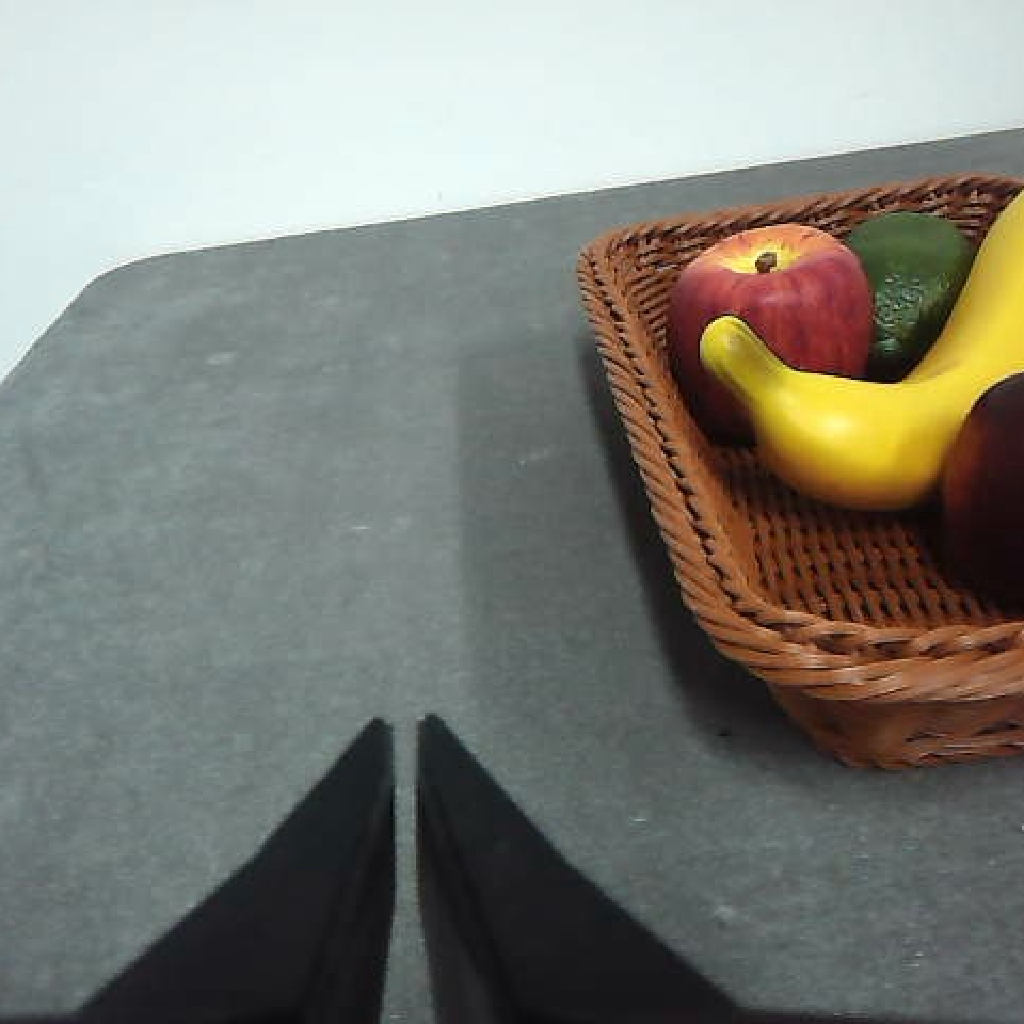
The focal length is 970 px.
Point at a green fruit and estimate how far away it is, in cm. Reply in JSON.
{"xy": [914, 254], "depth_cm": 35.5}
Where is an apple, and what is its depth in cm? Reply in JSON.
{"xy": [1010, 464], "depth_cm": 24.4}
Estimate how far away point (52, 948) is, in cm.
24.1
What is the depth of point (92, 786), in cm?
28.4
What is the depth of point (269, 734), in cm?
29.0
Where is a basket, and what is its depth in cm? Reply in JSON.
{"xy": [894, 662], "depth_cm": 19.7}
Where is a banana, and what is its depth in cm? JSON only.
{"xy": [852, 442], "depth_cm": 28.1}
